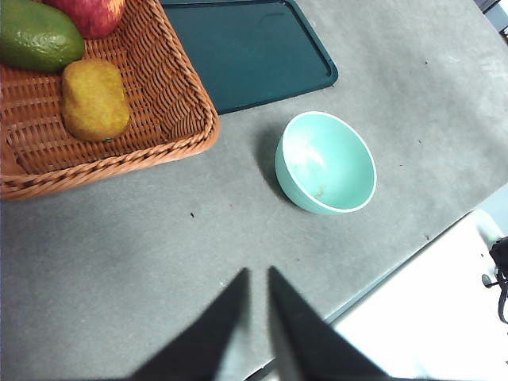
The green fruit seen at <36, 35> never gets reached by a sideways scan starting at the image centre if the scan goes which way, right or left?
right

If the camera pans left, does the woven wicker basket seen at <171, 131> leave the frame later or earlier than whatever is at the centre right now?
later

